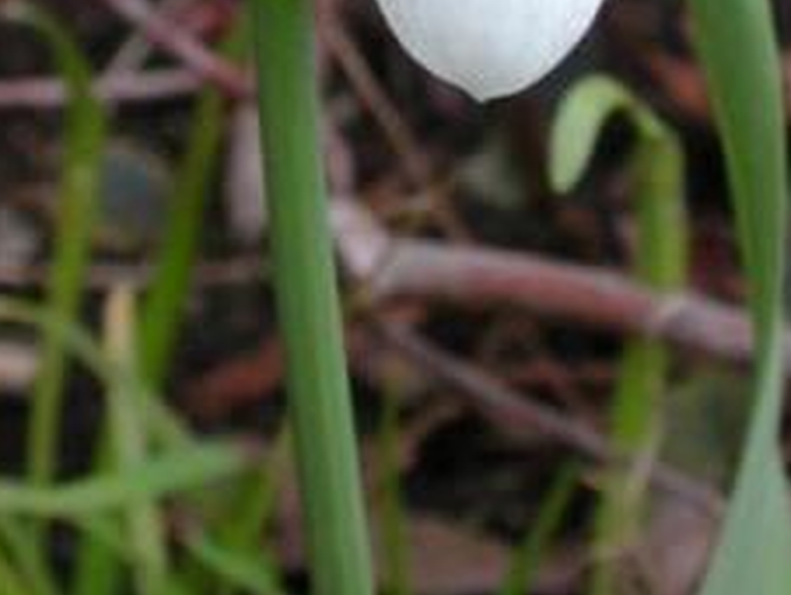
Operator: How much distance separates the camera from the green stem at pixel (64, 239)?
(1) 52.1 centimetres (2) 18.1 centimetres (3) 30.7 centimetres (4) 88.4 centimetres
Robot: (3) 30.7 centimetres
